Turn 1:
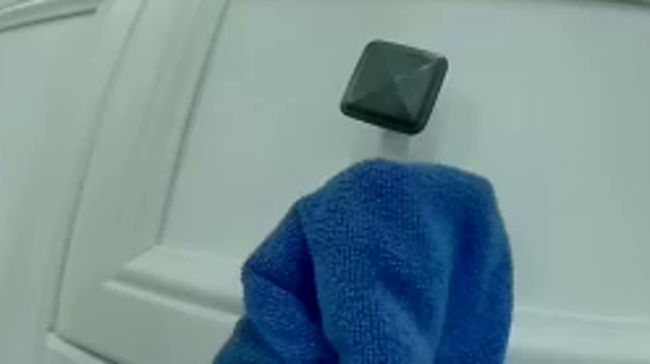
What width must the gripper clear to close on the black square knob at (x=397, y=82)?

It's about 1.2 inches across.

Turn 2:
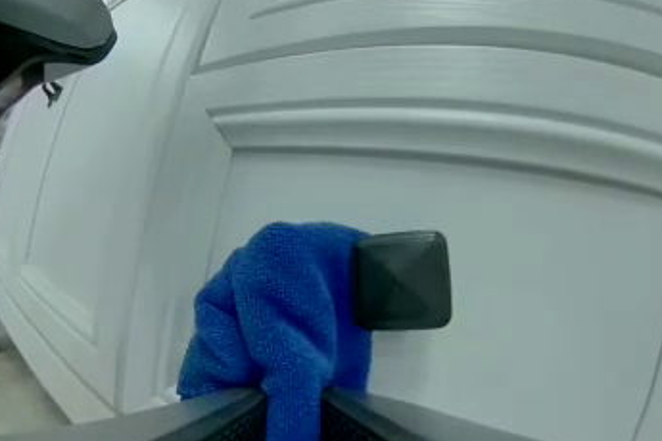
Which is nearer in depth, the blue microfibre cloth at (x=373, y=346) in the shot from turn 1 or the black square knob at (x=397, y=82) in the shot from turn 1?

That would be the blue microfibre cloth.

